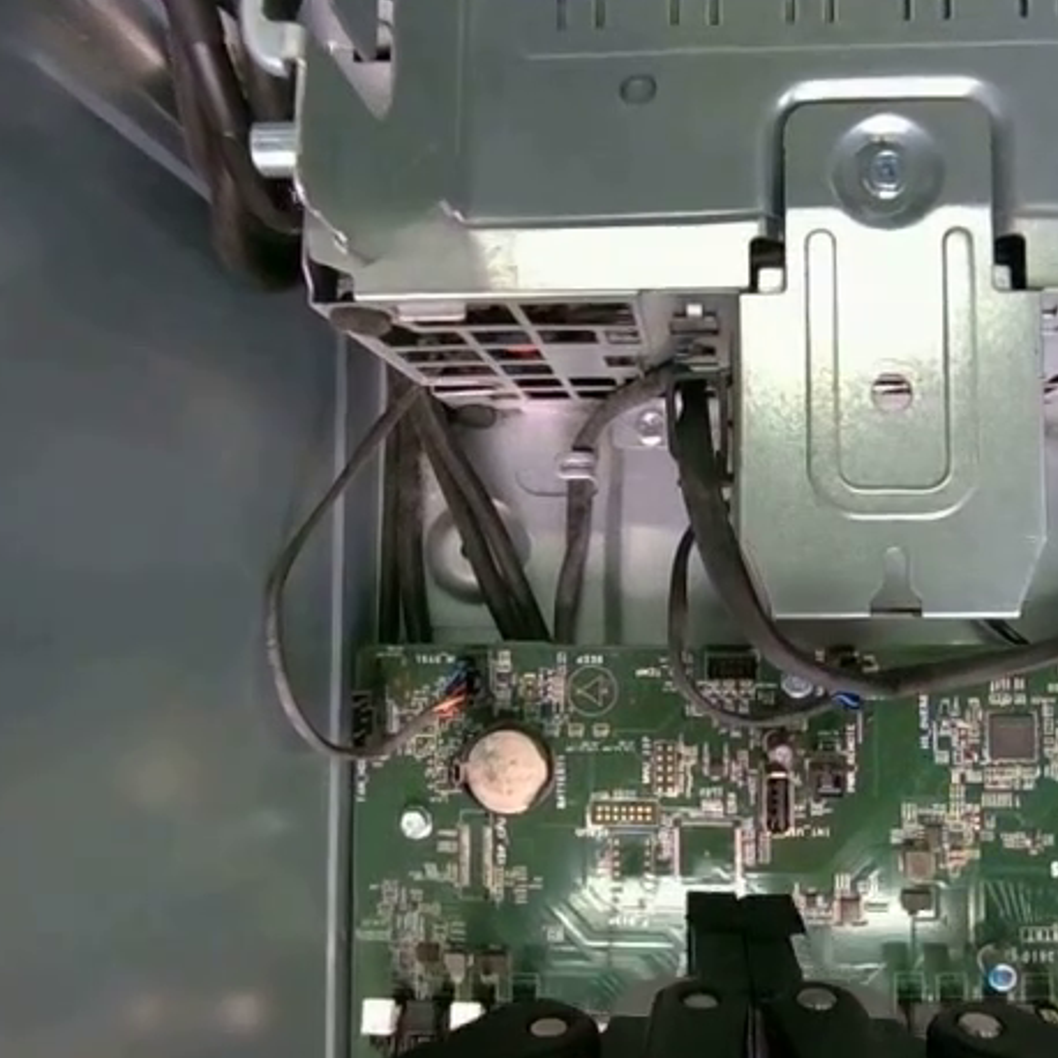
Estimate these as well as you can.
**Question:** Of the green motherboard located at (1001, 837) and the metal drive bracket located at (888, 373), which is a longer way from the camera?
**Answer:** The green motherboard sits farther back.

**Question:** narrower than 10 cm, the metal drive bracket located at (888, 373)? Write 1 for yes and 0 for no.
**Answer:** 1

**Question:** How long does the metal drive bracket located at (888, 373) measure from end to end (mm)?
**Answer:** around 83 mm

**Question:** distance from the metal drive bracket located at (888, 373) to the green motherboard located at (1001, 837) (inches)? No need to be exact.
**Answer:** roughly 5 in

